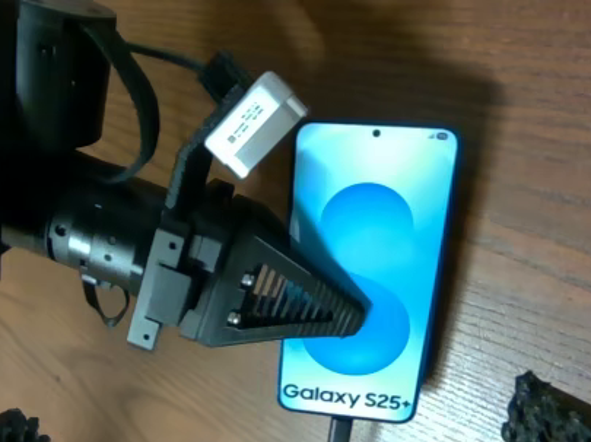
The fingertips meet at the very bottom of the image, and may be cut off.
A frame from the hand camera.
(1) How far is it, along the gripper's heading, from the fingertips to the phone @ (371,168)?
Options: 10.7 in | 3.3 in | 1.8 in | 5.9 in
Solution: 5.9 in
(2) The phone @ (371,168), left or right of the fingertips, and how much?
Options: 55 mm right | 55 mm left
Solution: 55 mm right
